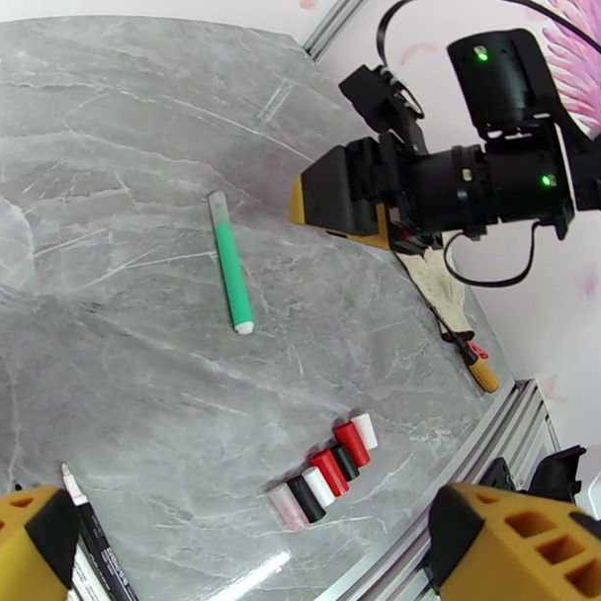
**With the green pen at column 221, row 219 as reference, answer right or left: where is the black pen at column 92, row 533 in the image? Answer in JSON.**
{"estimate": "left"}

**Against the black pen at column 92, row 533 as a reference, what is the depth of the green pen at column 221, row 219 relative to the camera? Answer farther or closer. Answer in JSON.**
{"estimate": "farther"}

**Which is it in the photo: is the green pen at column 221, row 219 up or down from the black pen at column 92, row 533? Answer in JSON.**
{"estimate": "up"}

